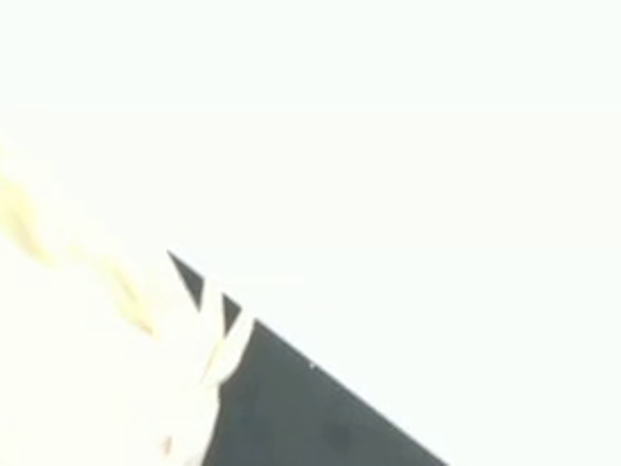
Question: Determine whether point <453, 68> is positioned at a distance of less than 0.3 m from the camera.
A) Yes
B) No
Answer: B

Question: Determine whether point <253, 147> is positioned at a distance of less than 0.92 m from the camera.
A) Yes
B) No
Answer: A

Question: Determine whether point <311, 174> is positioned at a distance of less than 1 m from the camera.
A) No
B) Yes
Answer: B

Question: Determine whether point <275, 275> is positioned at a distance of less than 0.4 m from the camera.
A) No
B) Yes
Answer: A

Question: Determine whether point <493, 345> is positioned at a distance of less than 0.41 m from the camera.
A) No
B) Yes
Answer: A

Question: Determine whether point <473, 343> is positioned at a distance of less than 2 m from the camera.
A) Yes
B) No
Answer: A

